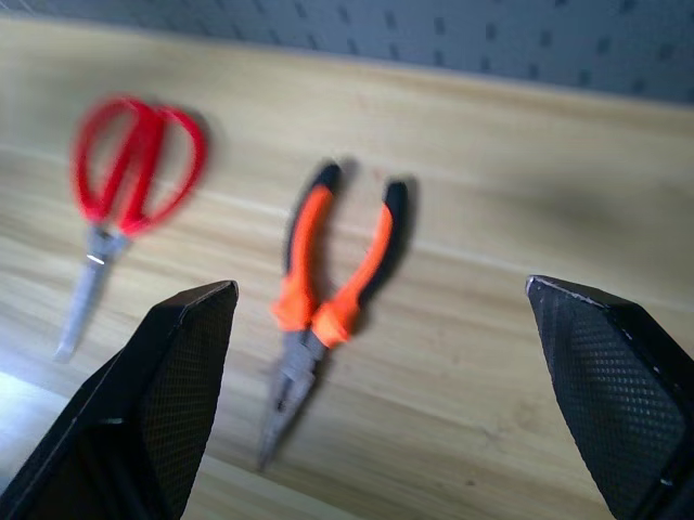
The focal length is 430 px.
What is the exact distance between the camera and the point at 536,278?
99 millimetres

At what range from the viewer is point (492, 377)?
19.6cm

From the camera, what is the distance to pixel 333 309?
0.211 meters

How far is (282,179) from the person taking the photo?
240 millimetres

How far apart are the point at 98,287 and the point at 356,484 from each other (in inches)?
7.11

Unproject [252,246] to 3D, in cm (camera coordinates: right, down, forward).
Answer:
(-4.9, -0.7, 23.5)

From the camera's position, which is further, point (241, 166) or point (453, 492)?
point (241, 166)

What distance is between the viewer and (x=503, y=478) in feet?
0.603

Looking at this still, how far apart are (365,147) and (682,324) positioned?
0.171m

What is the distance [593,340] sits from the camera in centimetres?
7.6

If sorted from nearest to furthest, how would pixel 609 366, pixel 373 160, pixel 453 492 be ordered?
pixel 609 366, pixel 453 492, pixel 373 160

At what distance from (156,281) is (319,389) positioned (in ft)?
0.368

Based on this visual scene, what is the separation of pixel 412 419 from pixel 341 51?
208mm

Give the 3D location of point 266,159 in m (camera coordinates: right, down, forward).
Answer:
(-0.043, -0.057, 0.244)

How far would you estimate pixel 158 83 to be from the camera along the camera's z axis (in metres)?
0.270

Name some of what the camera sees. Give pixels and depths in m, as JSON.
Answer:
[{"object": "pliers", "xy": [337, 314], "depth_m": 0.210}]

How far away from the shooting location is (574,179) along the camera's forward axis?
21.2 cm
